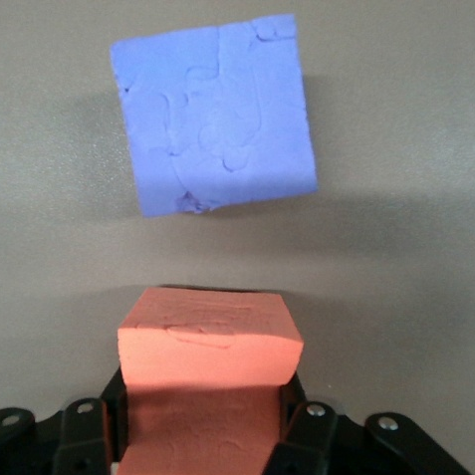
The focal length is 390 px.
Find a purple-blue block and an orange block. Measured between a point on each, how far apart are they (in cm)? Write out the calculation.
Purple-blue block: at (211, 95), depth ≈ 12.9 cm
Orange block: at (208, 356), depth ≈ 12.8 cm
Gap across the image ≈ 8.7 cm
Depth gap = 12.9 − 12.8 = 0.1 cm
Distance = √(gap across the image² + depth gap²) = √(8.7² + 0.1²) = 8.7 cm
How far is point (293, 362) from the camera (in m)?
0.131
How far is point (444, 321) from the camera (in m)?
0.198
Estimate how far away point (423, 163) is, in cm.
18.9
